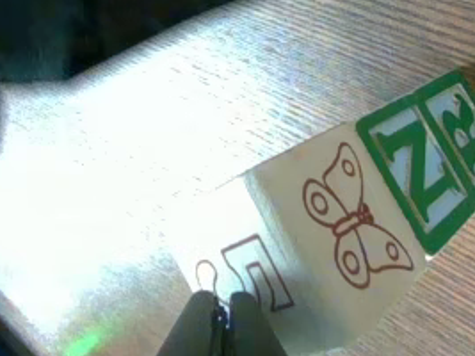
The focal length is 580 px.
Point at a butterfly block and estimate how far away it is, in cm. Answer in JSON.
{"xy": [319, 234], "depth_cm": 9.7}
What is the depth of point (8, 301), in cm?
38.5
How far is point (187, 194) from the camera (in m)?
0.238
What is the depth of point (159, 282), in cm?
26.6
